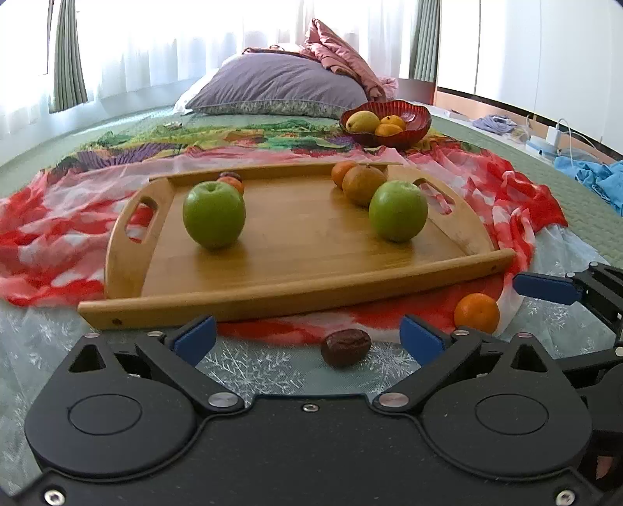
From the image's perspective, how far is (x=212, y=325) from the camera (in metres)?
0.122

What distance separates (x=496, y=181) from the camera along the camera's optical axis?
43.6 cm

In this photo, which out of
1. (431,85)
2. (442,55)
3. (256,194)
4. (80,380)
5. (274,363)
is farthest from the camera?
(431,85)

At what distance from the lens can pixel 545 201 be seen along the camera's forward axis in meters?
0.350

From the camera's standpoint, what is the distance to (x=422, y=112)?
0.597m

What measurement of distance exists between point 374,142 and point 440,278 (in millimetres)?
418

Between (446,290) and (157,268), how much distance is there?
242 mm

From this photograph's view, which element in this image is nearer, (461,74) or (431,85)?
(461,74)

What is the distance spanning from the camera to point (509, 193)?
398 millimetres

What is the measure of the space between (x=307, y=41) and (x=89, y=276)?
4.119 feet

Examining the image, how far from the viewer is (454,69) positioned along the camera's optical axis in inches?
50.20

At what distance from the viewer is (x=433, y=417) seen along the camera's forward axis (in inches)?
2.01

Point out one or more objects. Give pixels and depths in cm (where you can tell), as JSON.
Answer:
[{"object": "loose orange", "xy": [477, 312], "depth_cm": 17.3}, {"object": "purple pillow", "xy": [280, 86], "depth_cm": 87.5}, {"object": "wooden tray", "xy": [312, 288], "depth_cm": 18.8}, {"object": "dark brown date", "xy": [345, 347], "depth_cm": 16.0}, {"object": "red bowl", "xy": [413, 130]}]

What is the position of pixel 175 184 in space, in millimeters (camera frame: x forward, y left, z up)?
(355, 180, 81)

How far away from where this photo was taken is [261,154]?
0.490 metres

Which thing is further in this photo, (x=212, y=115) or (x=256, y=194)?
(x=212, y=115)

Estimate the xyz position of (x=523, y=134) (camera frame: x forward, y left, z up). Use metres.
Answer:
(0.863, -0.847, 0.443)

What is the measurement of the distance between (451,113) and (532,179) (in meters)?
0.828
